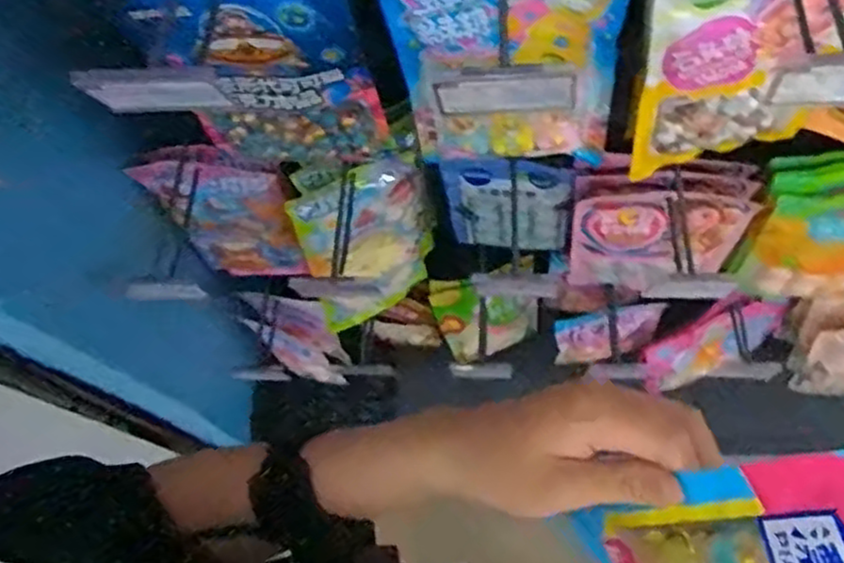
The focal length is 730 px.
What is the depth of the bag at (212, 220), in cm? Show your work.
Edges: (124, 170), (307, 273)
Actual size ~ 24.9 cm
Size in pixels = sqrt((307 - 124)**2 + (273 - 170)**2) = 210 px
Depth = focal length * actual size / size in pixels = 730 * 24.9 / 210 = 86.6 cm
